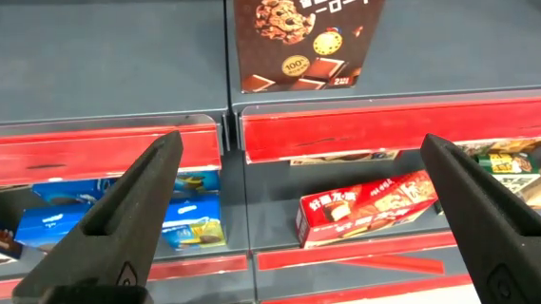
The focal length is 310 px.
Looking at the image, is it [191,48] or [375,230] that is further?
[375,230]

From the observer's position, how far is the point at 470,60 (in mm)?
271

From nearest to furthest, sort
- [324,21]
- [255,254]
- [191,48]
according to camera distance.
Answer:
[324,21] < [191,48] < [255,254]

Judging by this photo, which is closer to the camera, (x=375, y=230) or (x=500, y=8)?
(x=500, y=8)

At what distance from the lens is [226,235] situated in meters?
0.598

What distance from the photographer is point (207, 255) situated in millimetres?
576

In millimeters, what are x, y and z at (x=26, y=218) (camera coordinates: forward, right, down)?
(470, -361, 98)

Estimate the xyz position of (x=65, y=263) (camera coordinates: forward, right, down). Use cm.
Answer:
(7.0, -4.5, 2.5)

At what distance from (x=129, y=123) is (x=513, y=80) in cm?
32.0

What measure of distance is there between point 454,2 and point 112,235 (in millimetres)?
378

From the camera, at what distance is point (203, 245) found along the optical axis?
1.872 ft

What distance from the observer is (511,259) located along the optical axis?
7.2 cm

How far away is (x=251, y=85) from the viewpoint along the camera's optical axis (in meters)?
0.241

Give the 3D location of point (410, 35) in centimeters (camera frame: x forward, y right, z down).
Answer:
(28.7, 13.3, -11.0)

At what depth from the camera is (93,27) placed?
28.3 centimetres

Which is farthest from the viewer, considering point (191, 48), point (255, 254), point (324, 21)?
point (255, 254)

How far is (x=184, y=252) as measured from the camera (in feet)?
1.869

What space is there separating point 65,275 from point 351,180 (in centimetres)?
62.9

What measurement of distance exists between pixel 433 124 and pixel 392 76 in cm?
5.4

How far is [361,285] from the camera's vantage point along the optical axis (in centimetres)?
90.1

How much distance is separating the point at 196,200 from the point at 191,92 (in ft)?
0.942

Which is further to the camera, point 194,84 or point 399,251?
point 399,251

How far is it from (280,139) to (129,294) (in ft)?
0.645
